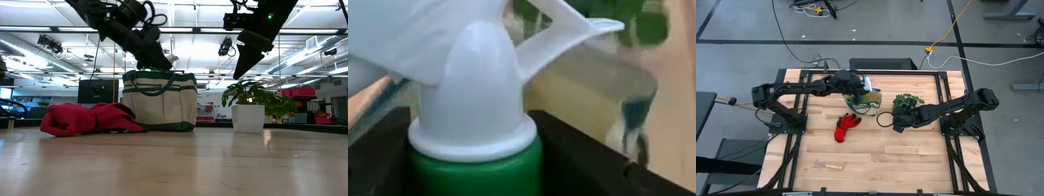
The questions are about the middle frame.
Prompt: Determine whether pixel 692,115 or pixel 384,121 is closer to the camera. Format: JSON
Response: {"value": "pixel 384,121"}

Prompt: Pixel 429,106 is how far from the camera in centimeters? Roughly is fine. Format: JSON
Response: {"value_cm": 8}

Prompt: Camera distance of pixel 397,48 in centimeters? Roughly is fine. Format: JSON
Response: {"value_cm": 8}

